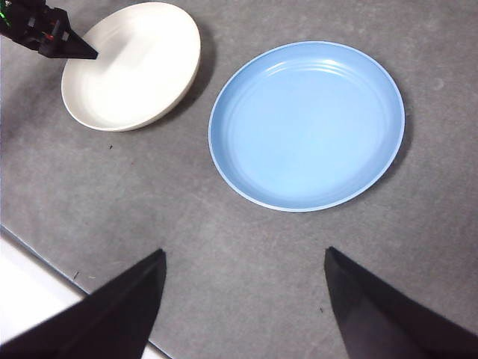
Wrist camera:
Question: In a straight line, how far is the white plate at column 146, row 43 from the fingertips? No need to be exact.
Answer: Approximately 438 mm

Question: In a straight line, how far is the blue plate at column 308, row 121 from the fingertips? No need to be exact.
Answer: Approximately 274 mm

